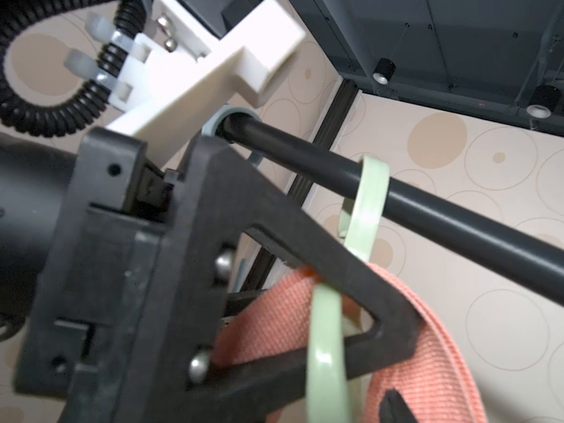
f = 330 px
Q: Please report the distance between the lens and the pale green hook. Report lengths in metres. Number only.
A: 0.085
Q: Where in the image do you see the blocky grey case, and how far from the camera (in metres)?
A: not in this picture
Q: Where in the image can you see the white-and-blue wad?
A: not in the image
